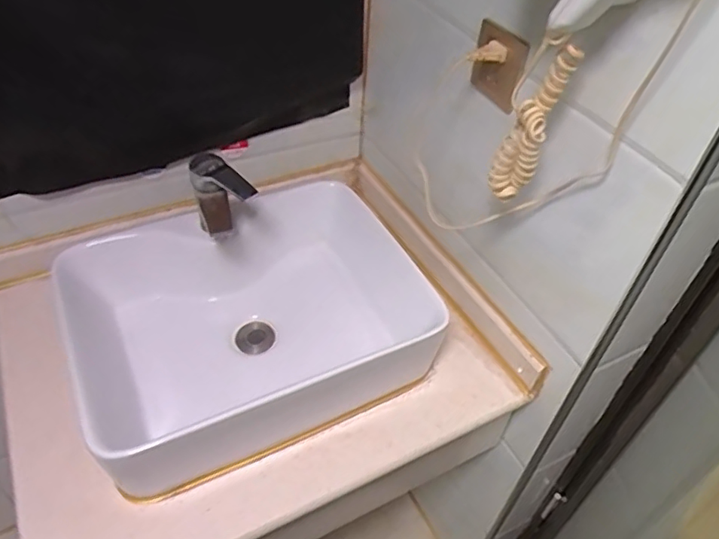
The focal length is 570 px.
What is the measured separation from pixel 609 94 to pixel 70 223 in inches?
32.31

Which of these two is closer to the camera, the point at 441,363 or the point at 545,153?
the point at 545,153

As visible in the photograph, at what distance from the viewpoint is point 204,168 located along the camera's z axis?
808 mm

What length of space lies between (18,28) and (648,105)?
749mm

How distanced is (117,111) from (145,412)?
45.1 cm

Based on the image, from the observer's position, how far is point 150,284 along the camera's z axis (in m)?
0.880

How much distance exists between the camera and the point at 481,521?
137.5 centimetres

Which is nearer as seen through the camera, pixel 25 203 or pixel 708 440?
pixel 708 440

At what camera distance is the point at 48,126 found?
0.842 m

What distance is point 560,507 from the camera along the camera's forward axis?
43.61 inches

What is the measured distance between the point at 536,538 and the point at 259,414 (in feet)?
2.646

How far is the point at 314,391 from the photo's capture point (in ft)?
2.365

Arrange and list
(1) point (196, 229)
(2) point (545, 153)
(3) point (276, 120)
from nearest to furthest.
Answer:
(2) point (545, 153) < (1) point (196, 229) < (3) point (276, 120)

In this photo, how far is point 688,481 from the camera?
0.792 metres

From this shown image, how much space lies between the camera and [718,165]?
0.527 m

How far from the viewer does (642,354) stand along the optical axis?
818 millimetres

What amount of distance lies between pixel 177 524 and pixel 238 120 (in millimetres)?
623

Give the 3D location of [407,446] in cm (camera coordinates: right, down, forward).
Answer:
(6.7, 24.4, 79.0)

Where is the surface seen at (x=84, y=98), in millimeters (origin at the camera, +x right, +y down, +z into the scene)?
(-396, -247, 832)

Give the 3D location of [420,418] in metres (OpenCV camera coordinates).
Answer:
(0.088, 0.215, 0.825)

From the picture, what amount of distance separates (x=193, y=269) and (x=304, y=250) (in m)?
0.180

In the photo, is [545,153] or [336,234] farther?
[336,234]

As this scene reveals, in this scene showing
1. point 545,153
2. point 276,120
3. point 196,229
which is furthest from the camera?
point 276,120
